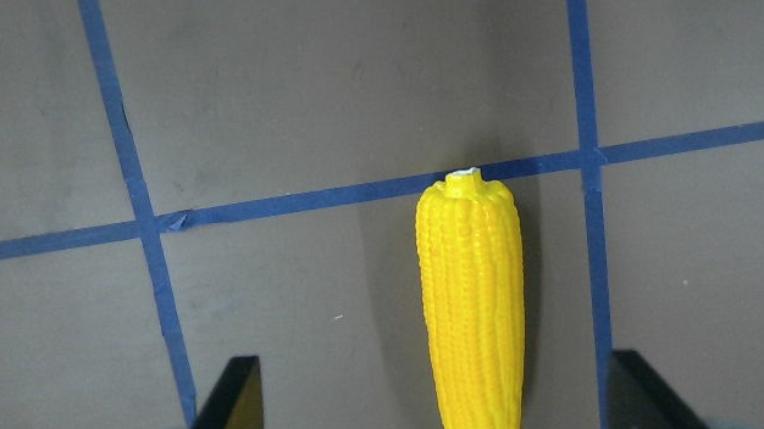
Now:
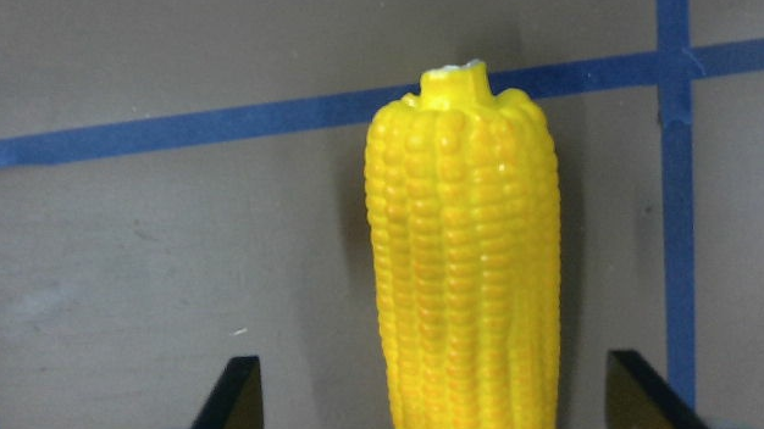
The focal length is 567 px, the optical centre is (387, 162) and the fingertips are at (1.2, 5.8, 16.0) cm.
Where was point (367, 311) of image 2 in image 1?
[414, 303]
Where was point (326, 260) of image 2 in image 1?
[389, 274]
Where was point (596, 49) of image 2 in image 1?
[544, 149]
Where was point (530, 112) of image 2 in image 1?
[503, 196]
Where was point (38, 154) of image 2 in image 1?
[224, 216]
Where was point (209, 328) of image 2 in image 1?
[320, 315]
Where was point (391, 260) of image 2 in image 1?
[432, 275]
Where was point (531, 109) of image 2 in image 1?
[504, 193]
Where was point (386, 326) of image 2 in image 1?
[428, 310]
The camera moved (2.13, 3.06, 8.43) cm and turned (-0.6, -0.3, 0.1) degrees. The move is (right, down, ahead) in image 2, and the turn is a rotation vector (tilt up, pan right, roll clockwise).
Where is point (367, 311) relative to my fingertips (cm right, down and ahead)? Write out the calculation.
Same point in image 1: (414, 303)
Lens distortion: small
With the camera's turn undone = (414, 303) rotated by (0.6, 0.3, -0.1) degrees = (417, 297)
Parallax in x = 417 - 367 = 50 px
Pixels from centre = 417 - 387 = 30 px
Depth = (focal length * move right - pixels from centre * move ahead) / parallax = (567 * 2.13 - 30 * 8.43) / 50 = (1207.71 - 252.9) / 50 = 954.81 / 50 = 19.1 cm
Right of the camera = (x - centre x) * depth / focal length = (367 - 387) * 19.1 / 567 = -0.7 cm
Down from the camera = (y - centre y) * depth / focal length = (311 - 162) * 19.1 / 567 = 5.0 cm
Offset = (right, down, depth) - fingertips = (-0.7, 5.0, 19.1) - (1.2, 5.8, 16.0) = (-1.9, -0.8, 3.1) cm
Between the fingers? no
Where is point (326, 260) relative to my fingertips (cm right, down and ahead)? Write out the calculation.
Same point in image 1: (389, 274)
Lens distortion: small
With the camera's turn undone = (389, 274) rotated by (0.6, 0.3, -0.1) degrees = (392, 268)
Parallax in x = 392 - 326 = 66 px
Pixels from centre = 392 - 387 = 5 px
Depth = (focal length * move right - pixels from centre * move ahead) / parallax = (567 * 2.13 - 5 * 8.43) / 66 = (1207.71 - 42.15) / 66 = 1165.56 / 66 = 17.7 cm
Right of the camera = (x - centre x) * depth / focal length = (326 - 387) * 17.7 / 567 = -1.9 cm
Down from the camera = (y - centre y) * depth / focal length = (260 - 162) * 17.7 / 567 = 3.1 cm
Offset = (right, down, depth) - fingertips = (-1.9, 3.1, 17.7) - (1.2, 5.8, 16.0) = (-3.1, -2.7, 1.7) cm
Between the fingers? no
